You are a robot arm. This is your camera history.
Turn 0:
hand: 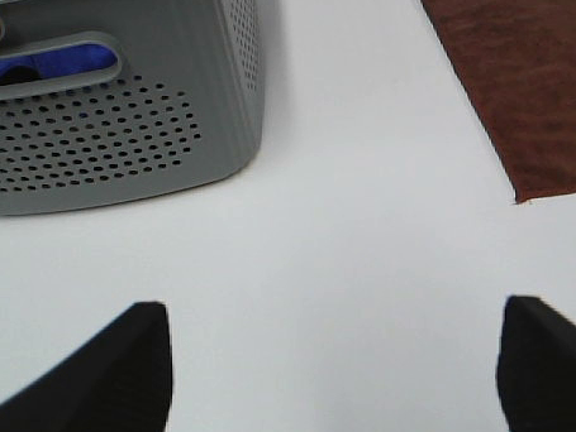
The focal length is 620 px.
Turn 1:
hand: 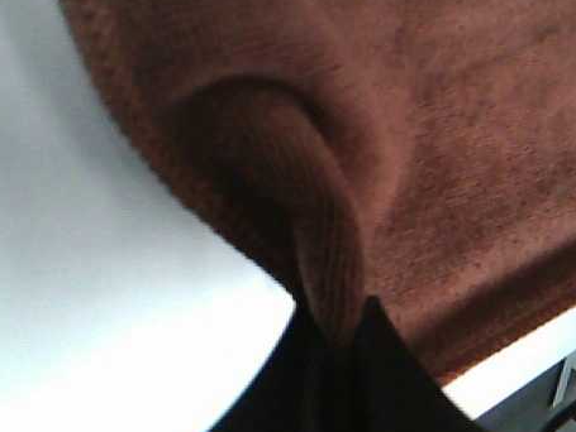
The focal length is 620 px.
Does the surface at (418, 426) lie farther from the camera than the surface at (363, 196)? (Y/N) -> N
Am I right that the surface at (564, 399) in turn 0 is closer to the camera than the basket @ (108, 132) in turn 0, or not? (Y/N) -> Y
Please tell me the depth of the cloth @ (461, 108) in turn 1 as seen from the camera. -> Its depth is about 156 mm.
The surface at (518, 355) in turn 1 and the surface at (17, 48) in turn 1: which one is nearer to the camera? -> The surface at (17, 48) in turn 1 is closer.
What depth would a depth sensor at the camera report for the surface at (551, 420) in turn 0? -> It's 97 mm away.
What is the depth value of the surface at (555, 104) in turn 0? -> The depth is 477 mm.
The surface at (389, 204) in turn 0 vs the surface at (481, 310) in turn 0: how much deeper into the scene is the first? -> It's 60 mm farther away.
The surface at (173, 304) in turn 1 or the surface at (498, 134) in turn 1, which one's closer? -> The surface at (173, 304) in turn 1 is closest.
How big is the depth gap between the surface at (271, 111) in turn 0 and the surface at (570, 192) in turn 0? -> I'd say 101 mm.
